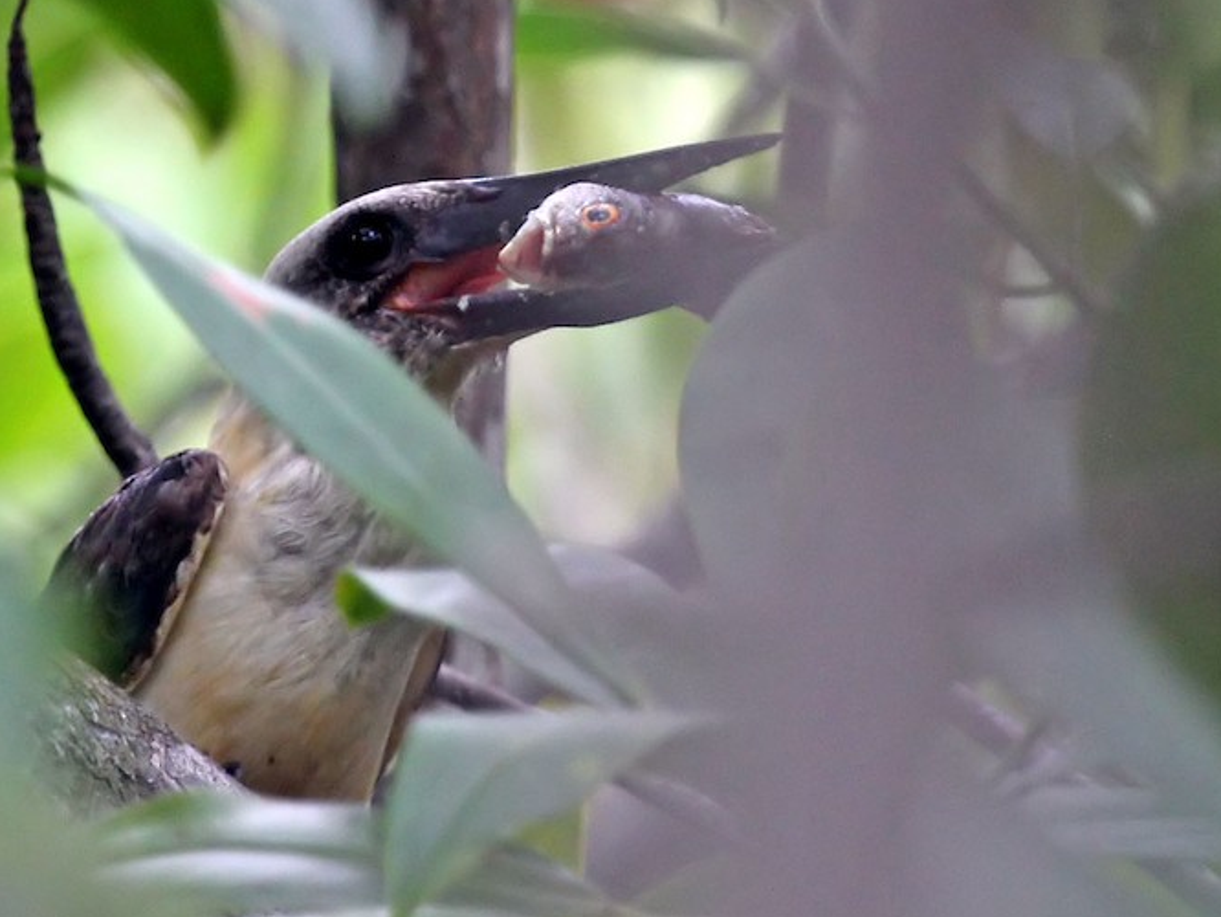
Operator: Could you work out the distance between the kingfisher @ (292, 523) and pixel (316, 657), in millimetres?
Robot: 36
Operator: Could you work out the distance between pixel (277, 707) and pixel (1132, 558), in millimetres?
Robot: 275
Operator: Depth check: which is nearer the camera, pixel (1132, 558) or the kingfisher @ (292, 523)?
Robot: pixel (1132, 558)
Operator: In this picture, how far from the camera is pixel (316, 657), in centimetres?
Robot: 71.8
